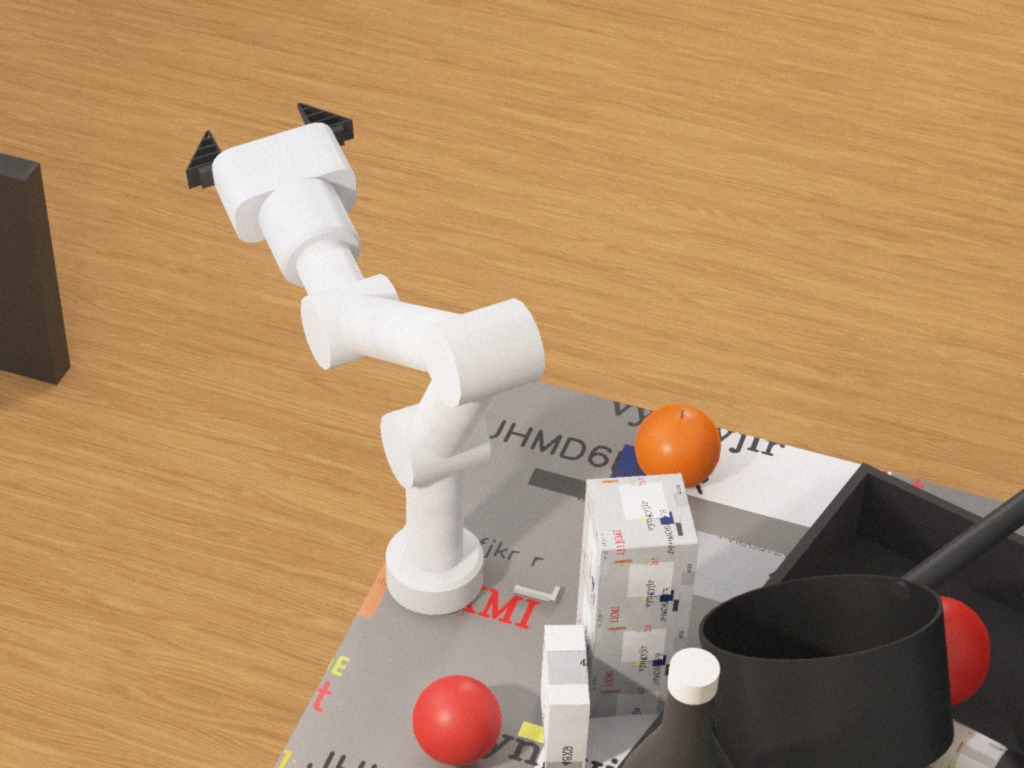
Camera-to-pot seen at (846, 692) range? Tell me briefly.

I'd say 1.42 metres.

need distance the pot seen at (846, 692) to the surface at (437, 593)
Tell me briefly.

0.39 metres or so.

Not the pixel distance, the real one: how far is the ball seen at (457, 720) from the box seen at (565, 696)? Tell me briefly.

Close to 0.08 metres.

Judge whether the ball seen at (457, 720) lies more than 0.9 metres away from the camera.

Yes

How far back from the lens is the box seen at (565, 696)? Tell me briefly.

I'd say 1.56 metres.

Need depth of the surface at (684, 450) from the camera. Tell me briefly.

Approximately 1.78 metres.

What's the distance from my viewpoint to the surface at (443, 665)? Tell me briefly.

Roughly 1.68 metres from the viewpoint.

